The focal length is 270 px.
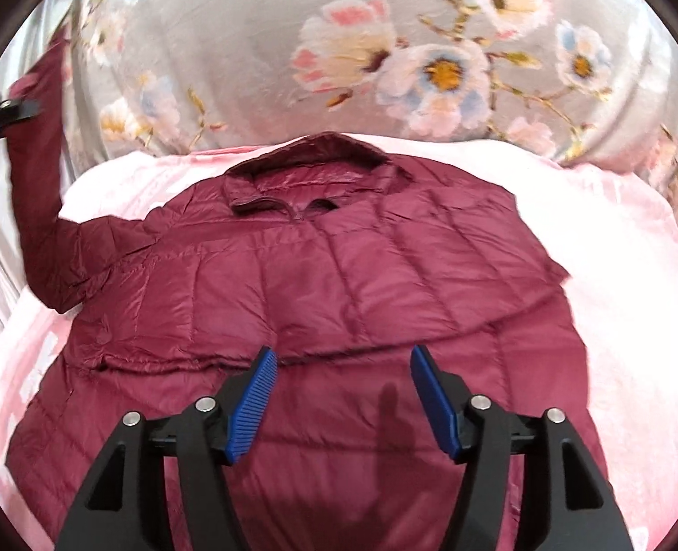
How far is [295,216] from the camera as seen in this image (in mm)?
302

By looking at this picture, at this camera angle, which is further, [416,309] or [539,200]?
[539,200]

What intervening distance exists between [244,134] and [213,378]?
0.50m

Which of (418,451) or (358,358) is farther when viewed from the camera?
(358,358)

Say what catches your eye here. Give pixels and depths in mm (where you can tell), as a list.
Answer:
- raised sleeve (37,176)
- dark red quilted jacket (325,291): 203 mm
- pink blanket (618,265)

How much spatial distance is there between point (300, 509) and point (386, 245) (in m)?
0.21

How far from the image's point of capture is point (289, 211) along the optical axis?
0.31 meters

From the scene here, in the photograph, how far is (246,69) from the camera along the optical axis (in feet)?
1.18

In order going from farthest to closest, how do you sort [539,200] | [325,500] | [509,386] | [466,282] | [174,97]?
[174,97] > [539,200] > [466,282] > [509,386] > [325,500]

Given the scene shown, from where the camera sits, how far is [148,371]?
0.15m

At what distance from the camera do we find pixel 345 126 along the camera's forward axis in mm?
464

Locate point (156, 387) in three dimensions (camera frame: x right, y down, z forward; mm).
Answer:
(-124, 76, 144)

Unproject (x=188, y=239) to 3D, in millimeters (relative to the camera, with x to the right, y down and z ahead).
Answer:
(-178, -43, 288)

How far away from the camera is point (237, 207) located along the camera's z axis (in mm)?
322

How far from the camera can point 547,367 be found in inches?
4.97

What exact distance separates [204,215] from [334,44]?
1.102ft

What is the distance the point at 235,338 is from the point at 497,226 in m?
0.24

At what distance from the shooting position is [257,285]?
22.0 cm
